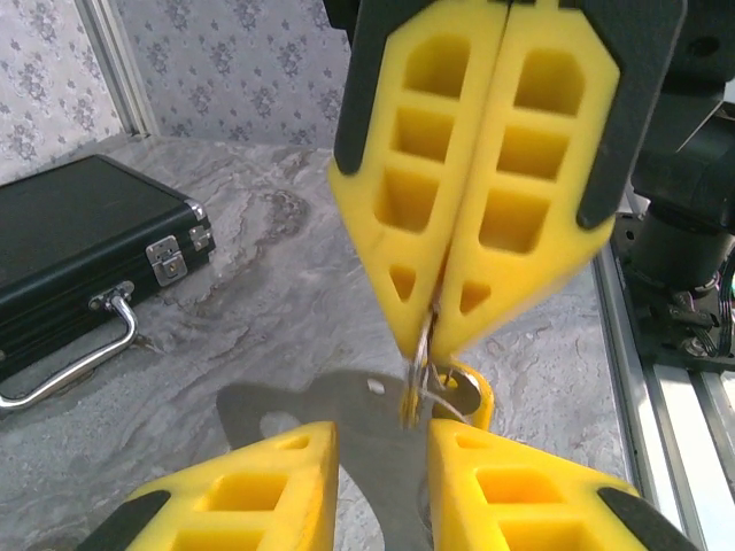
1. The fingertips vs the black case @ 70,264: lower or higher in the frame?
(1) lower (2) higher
1
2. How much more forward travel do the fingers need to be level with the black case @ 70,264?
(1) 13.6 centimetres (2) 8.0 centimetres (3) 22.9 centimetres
3
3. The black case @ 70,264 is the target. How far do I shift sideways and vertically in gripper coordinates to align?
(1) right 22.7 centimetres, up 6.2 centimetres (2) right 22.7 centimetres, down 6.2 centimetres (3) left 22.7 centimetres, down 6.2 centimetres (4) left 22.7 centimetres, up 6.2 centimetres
3
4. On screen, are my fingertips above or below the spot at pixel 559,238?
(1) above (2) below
2
